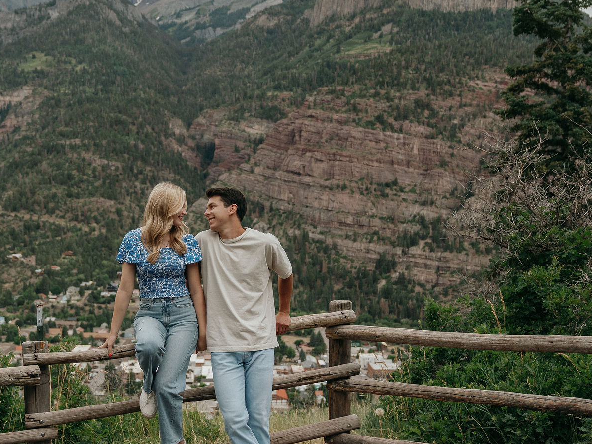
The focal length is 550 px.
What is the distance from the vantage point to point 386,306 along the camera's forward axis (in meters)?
63.4

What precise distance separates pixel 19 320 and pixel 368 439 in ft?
149

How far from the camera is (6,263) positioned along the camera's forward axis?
6241 centimetres

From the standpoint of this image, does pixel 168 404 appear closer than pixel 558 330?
Yes

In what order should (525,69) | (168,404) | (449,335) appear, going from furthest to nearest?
1. (525,69)
2. (449,335)
3. (168,404)

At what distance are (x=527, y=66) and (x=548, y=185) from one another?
487 centimetres

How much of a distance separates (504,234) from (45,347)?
6.52 m

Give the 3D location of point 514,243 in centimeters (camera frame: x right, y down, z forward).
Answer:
(300, 33, 809)

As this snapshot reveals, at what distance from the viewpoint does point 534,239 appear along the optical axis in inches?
310

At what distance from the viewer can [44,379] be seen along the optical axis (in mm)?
3426

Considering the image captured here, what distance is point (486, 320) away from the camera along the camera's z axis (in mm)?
7378

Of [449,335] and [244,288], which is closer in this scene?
[244,288]

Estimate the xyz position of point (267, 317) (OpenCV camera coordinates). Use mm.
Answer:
(-194, 624, 3529)

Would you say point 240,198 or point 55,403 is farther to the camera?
point 55,403

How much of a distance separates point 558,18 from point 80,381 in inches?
559

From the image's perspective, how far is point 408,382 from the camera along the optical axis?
20.2 ft

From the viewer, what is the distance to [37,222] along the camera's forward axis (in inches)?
2786

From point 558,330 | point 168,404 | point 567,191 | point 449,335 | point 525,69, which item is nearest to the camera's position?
point 168,404

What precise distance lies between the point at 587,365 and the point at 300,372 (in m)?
2.42

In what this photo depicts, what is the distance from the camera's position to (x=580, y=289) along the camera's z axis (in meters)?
6.62

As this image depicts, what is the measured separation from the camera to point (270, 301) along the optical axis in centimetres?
361

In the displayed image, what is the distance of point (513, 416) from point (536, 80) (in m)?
12.5

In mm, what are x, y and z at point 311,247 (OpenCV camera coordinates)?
(2062, 3822, 80468)
